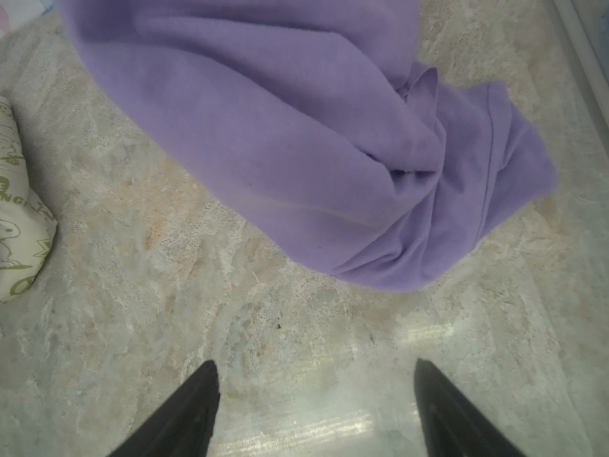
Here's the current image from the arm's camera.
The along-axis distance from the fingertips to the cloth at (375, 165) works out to 0.070 metres.
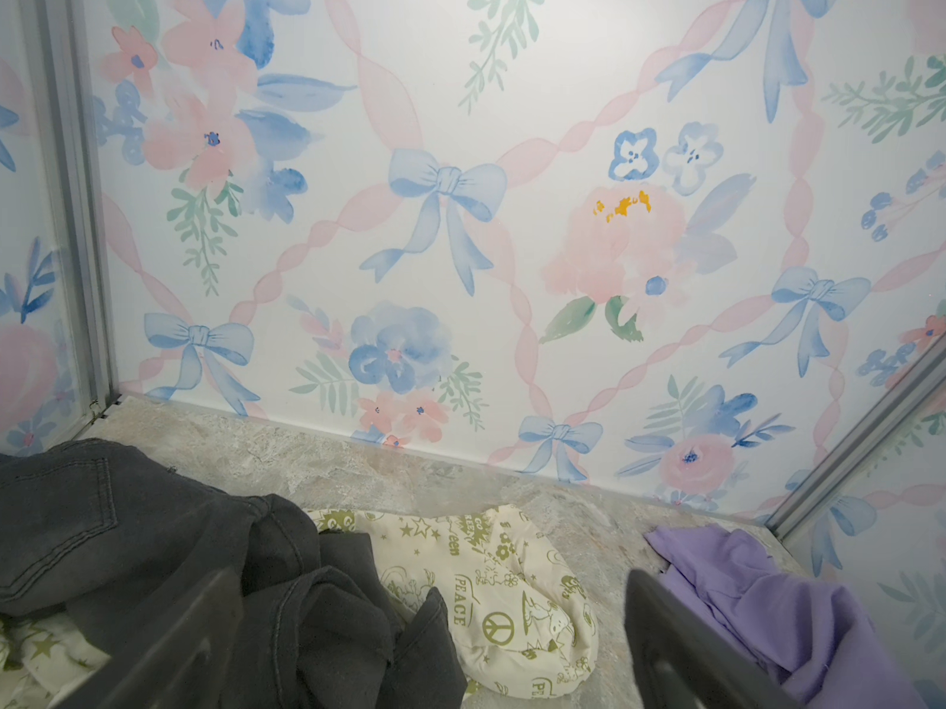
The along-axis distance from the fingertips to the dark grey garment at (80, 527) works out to 0.149 metres.
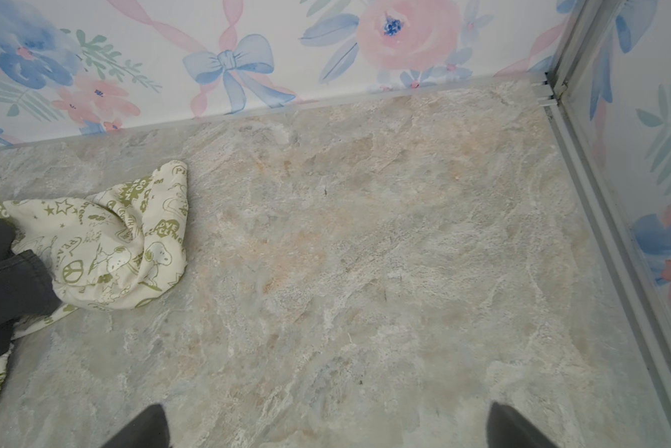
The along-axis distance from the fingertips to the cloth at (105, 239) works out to 0.320 metres.
